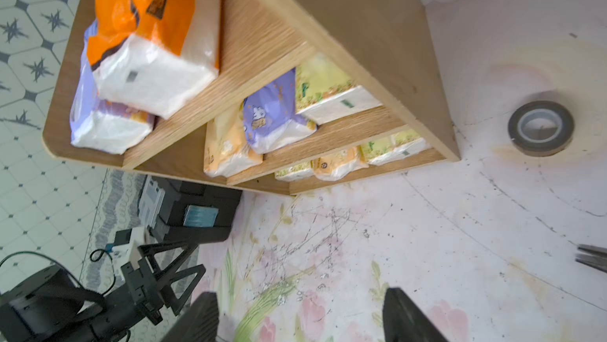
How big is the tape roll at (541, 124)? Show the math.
Physical span ~ 6.1 cm
Edges: (541, 100), (541, 156)
Span in the image = 156 - 100 = 56 px
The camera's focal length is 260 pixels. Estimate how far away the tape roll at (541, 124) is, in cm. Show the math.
Depth = focal length * physical span / span in the image = 260 * 6.1 / 56 = 28.3 cm
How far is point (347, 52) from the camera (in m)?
0.15
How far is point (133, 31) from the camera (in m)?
0.18
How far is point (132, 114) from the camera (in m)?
0.25
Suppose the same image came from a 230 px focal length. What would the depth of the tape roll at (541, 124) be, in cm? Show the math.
Depth = focal length * physical span / span in the image = 230 * 6.1 / 56 = 25.1 cm
